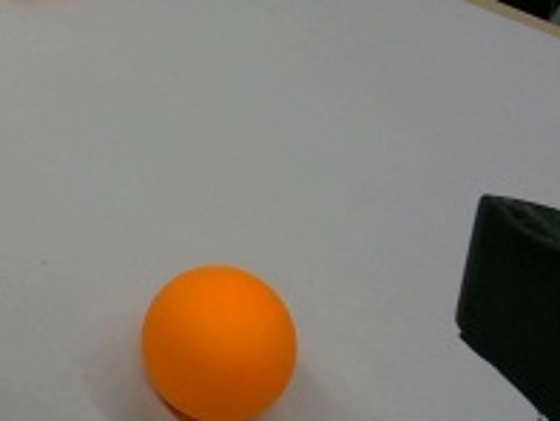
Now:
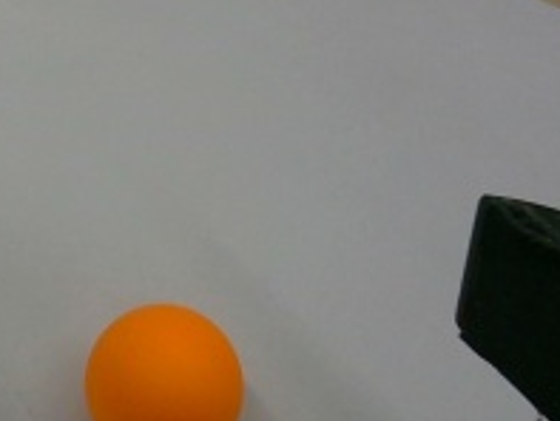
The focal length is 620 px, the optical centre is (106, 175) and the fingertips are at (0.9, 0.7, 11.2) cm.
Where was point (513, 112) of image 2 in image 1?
[525, 129]
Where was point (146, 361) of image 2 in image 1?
[202, 316]
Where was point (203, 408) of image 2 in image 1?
[258, 360]
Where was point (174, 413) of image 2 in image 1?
[232, 360]
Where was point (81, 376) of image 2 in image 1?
[136, 338]
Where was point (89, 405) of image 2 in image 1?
[145, 364]
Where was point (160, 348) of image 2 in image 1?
[216, 304]
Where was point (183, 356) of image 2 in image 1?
[238, 311]
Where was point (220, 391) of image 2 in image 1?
[275, 343]
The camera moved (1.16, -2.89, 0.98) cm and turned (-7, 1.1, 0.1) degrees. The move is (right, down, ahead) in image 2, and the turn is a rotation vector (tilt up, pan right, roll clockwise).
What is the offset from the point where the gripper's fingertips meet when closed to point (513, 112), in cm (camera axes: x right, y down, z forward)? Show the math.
In image 1: (525, 129)
Lens distortion: small
Without the rotation = (525, 129) rotated by (7, -1.1, -0.1) degrees = (515, 52)
Disparity in y = 52 - 112 = -60 px
Pixels from centre = 52 - 175 = -123 px
Depth = (focal length · move down - pixels from centre · move ahead) / disparity = (620 · (-2.89) - (-123) · 0.98) / (-60) = (-1791.8 - (-120.54)) / (-60) = -1671.26 / (-60) = 27.9 cm
Right of the camera ≈ 18.5 cm
Down from the camera ≈ -2.8 cm
Offset = (right, down, depth) - fingertips = (18.5, -2.8, 27.9) - (0.9, 0.7, 11.2) = (17.6, -3.5, 16.7) cm
Between the fingers? no
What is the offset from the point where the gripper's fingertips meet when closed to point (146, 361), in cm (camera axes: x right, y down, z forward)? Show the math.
In image 1: (202, 316)
Lens distortion: small
Without the rotation = (202, 316) rotated by (7, -1.1, -0.1) degrees = (188, 238)
Disparity in y = 238 - 361 = -123 px
Pixels from centre = 238 - 175 = 63 px
Depth = (focal length · move down - pixels from centre · move ahead) / disparity = (620 · (-2.89) - 63 · 0.98) / (-123) = (-1791.8 - 61.74) / (-123) = -1853.54 / (-123) = 15.1 cm
Right of the camera = (x - centre x) · depth / focal length = (146 - 106) · 15.1 / 620 = 1.0 cm
Down from the camera = (y - centre y) · depth / focal length = (361 - 175) · 15.1 / 620 = 4.5 cm
Offset = (right, down, depth) - fingertips = (1.0, 4.5, 15.1) - (0.9, 0.7, 11.2) = (0.1, 3.8, 3.9) cm
Between the fingers? no
